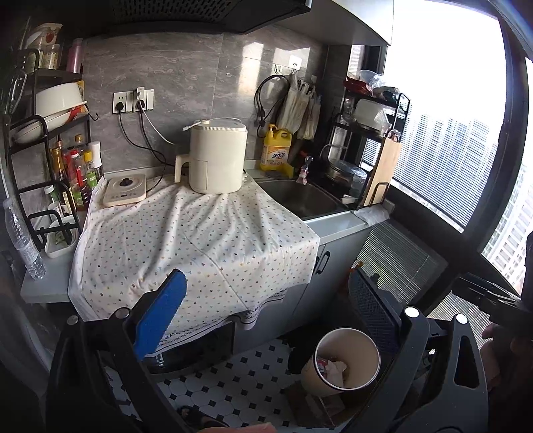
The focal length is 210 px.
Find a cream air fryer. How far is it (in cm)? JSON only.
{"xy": [217, 157], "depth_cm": 67.1}
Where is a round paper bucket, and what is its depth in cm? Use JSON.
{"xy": [313, 376], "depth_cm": 47.1}
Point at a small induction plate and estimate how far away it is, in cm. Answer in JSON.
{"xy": [124, 190], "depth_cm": 63.4}
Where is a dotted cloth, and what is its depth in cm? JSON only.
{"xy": [197, 240], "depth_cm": 53.0}
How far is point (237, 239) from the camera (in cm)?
56.0
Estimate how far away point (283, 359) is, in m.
1.05
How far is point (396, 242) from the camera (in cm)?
89.1
